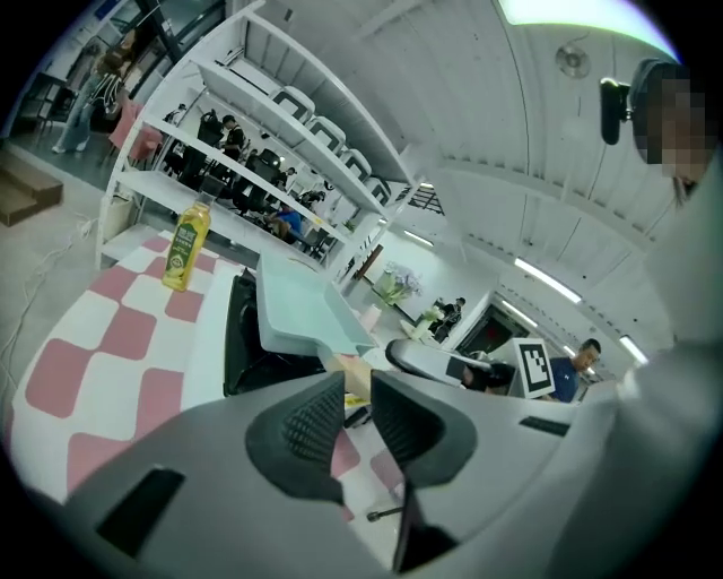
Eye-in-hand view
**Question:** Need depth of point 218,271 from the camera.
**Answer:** 0.8 ft

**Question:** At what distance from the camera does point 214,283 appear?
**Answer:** 0.7 ft

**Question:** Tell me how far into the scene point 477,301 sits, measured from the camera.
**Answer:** 12.7 ft

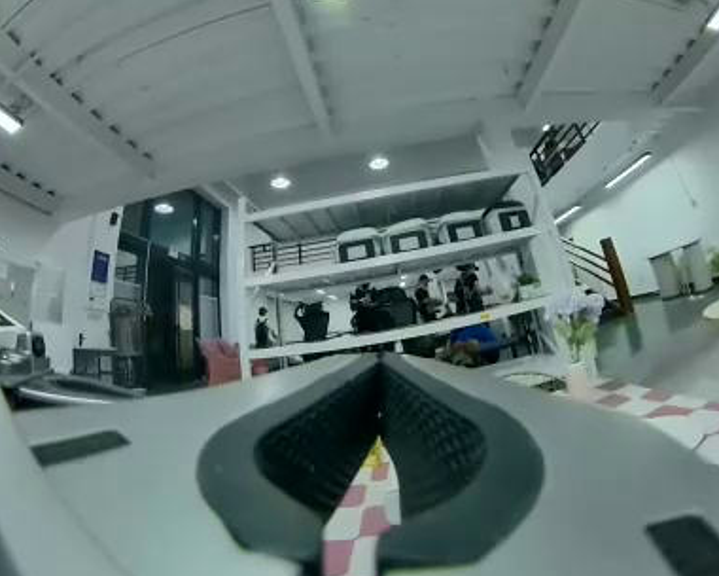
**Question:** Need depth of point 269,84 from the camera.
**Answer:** 5.9 ft

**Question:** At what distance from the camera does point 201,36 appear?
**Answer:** 4.2 ft

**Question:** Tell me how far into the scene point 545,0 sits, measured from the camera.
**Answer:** 3.6 ft

